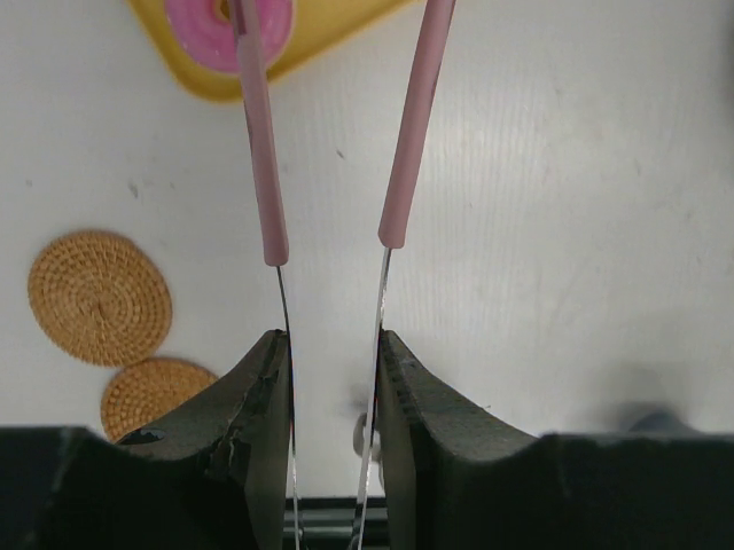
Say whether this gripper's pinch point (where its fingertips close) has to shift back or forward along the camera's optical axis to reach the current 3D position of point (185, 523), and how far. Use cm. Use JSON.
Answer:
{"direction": "back", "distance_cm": 9.8}

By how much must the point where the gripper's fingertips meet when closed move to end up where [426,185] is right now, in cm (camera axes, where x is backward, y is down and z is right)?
(-16.9, -7.7, 4.6)

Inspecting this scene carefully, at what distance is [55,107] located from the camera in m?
0.293

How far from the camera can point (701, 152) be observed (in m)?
0.317

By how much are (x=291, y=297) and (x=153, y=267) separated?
95mm

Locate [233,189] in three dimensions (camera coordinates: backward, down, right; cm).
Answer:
(-31.4, -5.5, -8.6)

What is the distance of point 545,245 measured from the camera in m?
0.335

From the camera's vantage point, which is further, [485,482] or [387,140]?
[387,140]

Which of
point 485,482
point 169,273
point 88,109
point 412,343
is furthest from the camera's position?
point 412,343

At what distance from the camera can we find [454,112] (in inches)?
11.96

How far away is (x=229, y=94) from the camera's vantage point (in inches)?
11.48

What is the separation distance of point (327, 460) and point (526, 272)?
208 millimetres

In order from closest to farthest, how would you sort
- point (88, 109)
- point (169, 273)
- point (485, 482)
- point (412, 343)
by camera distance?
point (485, 482) → point (88, 109) → point (169, 273) → point (412, 343)

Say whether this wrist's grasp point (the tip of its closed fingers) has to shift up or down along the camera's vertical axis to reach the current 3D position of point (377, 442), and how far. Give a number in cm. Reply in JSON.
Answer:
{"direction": "down", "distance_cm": 9.7}

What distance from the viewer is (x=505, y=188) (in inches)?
12.63

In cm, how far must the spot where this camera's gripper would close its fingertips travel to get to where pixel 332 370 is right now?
21.9

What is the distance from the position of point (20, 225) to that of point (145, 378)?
0.134 meters

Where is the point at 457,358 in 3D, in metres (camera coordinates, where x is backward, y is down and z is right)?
(-0.362, 0.060, 0.064)

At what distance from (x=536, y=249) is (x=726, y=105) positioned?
0.450 ft

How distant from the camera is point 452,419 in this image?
3.22 inches

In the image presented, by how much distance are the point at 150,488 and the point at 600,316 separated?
36.1cm

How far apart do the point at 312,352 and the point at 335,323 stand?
2.8cm

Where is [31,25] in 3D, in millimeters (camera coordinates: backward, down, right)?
(-277, -145, -195)

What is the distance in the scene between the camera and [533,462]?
0.034 meters

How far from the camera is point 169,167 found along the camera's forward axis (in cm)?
30.8

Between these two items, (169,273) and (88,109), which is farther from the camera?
(169,273)

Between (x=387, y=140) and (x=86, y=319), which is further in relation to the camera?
(x=86, y=319)
